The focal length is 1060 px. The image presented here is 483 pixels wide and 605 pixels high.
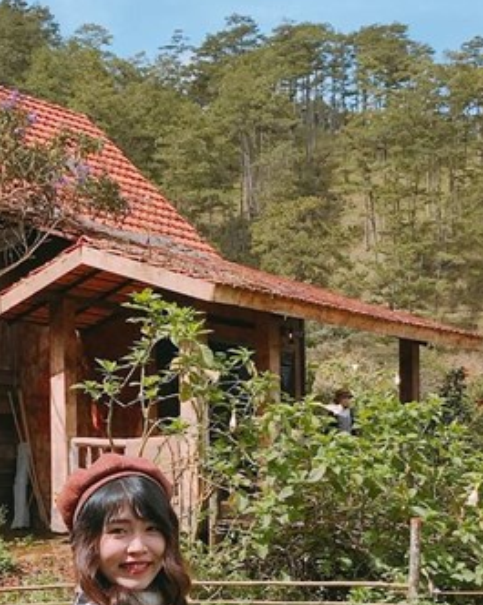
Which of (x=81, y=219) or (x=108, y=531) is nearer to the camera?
(x=108, y=531)

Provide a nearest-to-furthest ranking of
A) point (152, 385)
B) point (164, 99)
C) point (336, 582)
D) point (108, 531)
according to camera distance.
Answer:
point (108, 531), point (336, 582), point (152, 385), point (164, 99)

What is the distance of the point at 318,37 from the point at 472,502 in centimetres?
5979

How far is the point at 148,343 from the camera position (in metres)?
9.55

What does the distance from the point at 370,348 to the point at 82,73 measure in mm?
16195

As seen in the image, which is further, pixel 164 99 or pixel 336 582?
pixel 164 99

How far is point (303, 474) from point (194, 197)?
3235cm

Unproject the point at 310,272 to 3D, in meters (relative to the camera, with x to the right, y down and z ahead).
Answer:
(2.35, -0.97, 36.37)

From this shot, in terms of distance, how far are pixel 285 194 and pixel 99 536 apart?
48106 millimetres

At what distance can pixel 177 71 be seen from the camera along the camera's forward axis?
58.8 meters

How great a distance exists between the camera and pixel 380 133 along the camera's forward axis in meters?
53.2

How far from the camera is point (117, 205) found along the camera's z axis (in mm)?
13122

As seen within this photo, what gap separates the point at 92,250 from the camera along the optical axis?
1103cm

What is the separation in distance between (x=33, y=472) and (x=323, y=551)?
5592mm

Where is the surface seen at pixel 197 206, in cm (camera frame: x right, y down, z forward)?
(-166, -358, 4156)

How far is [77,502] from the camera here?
219cm

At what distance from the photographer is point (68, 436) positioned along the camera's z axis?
11474 millimetres

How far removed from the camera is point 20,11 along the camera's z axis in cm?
5162

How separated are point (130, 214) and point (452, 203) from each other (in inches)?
1584

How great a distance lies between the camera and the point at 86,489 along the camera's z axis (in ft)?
7.19

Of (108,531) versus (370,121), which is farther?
(370,121)

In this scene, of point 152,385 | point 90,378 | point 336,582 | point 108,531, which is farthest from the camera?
point 90,378

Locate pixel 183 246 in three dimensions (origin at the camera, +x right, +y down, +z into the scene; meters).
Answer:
(-0.84, -0.78, 15.60)
